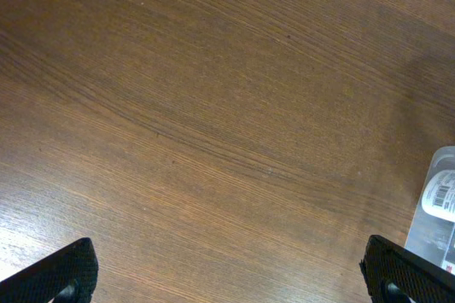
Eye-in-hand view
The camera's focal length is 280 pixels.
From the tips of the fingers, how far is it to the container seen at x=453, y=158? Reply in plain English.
Around 36.6 cm, I'd say.
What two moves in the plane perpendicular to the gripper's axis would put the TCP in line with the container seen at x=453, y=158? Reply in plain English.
Go 27.2 cm to the right and 8.1 cm down.
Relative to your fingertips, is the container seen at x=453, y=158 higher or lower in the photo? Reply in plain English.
The container seen at x=453, y=158 is higher in the photo.
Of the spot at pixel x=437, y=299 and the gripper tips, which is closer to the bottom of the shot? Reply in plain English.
The spot at pixel x=437, y=299 is closer to the bottom edge than the gripper tips.
